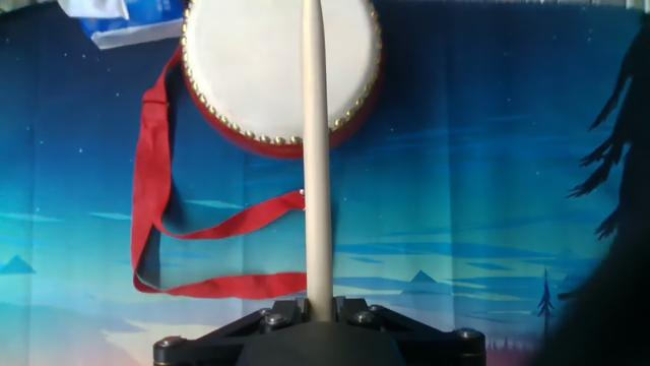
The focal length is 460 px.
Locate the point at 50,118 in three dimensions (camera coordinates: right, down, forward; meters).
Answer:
(-0.282, -0.061, 0.467)

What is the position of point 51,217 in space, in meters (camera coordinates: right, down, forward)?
(-0.279, 0.038, 0.464)

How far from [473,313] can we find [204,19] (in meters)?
0.385

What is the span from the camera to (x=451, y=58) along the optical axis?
490 mm

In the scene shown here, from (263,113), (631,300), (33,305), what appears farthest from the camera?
(631,300)

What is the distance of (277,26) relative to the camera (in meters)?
0.369

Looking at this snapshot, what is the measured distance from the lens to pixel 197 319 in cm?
46.8

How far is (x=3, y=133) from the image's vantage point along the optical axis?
1.524ft

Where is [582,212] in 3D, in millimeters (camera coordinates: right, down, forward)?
(270, 36, 491)

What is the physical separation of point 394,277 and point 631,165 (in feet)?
0.926

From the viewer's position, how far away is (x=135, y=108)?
18.57 inches

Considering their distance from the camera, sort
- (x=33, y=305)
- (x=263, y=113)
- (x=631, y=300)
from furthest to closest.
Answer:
(x=631, y=300)
(x=33, y=305)
(x=263, y=113)

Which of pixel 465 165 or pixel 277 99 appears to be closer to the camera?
pixel 277 99

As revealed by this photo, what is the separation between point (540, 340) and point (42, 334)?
51.1cm

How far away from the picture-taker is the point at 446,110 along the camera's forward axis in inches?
19.19

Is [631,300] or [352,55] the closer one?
[352,55]

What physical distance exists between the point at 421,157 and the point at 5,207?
0.427 meters

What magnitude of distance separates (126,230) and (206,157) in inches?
4.29

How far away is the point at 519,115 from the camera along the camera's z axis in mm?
491

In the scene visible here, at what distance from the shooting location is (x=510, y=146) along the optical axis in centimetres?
48.9

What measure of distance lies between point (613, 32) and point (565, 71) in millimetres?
72

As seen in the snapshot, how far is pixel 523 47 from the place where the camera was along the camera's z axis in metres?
0.494
